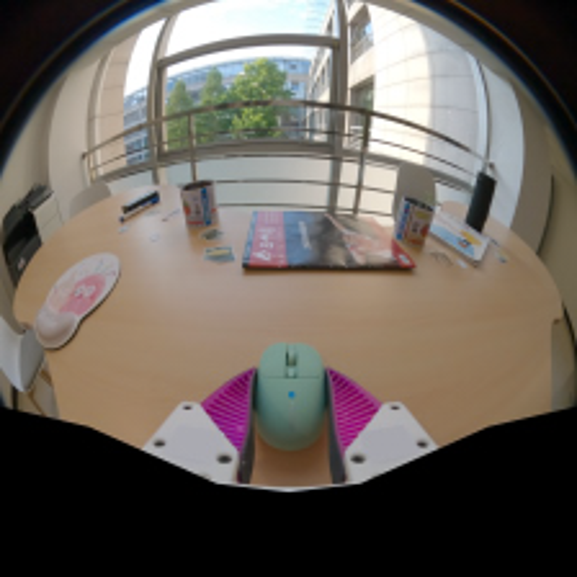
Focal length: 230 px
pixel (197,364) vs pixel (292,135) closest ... pixel (197,364)
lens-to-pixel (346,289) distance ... 29 centimetres
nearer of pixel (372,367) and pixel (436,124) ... pixel (372,367)
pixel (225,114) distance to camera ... 125 centimetres
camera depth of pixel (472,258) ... 37 centimetres
